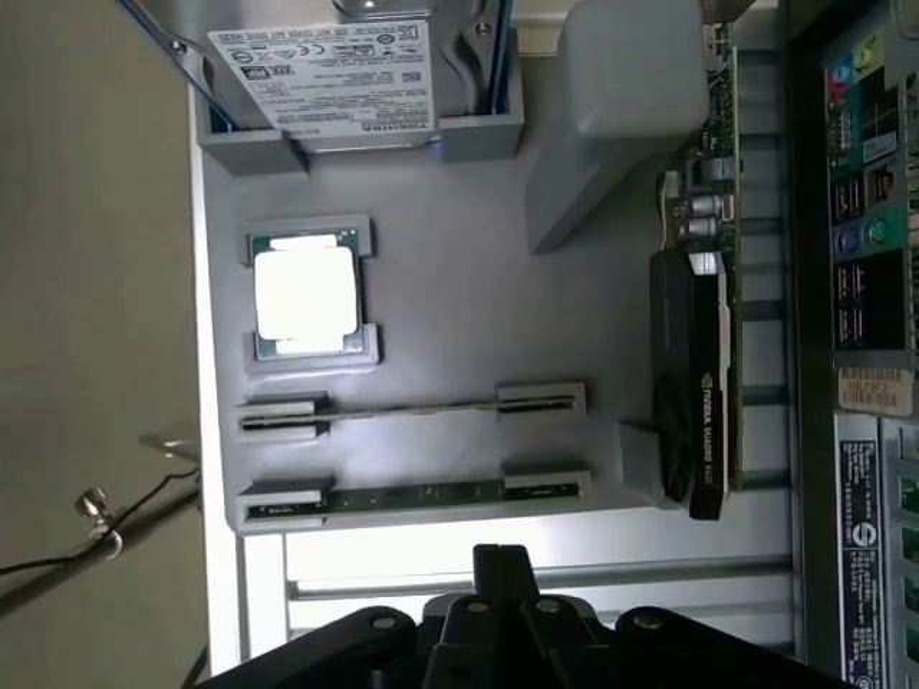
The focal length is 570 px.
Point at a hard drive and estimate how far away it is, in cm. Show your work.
Location: (346, 75)
Endpoints: (187, 76), (501, 76)
Size in pixels = 501 − 187 = 314 px
Real size ≈ 10.5 cm
Distance from the camera = focal length × real size / size in pixels = 570 × 10.5 / 314 = 19.1 cm
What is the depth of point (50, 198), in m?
1.13
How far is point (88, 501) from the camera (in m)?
0.43
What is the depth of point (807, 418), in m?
0.24
